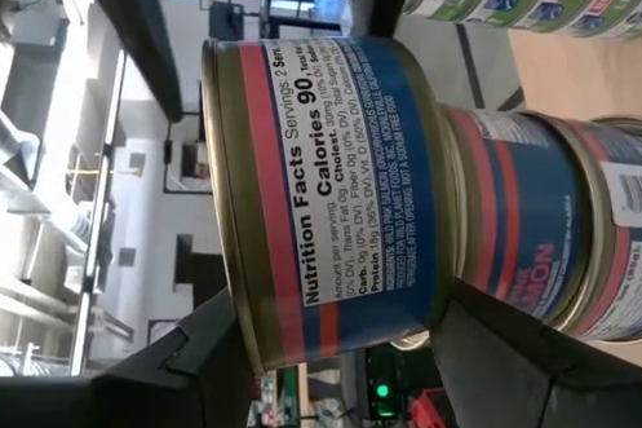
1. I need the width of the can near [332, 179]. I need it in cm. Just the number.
4.6
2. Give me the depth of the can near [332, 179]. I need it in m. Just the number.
0.080
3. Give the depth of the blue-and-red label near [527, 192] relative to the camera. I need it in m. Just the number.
0.110
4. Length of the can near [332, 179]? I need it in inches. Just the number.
2.7
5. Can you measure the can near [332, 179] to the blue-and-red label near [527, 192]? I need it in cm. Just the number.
6.1
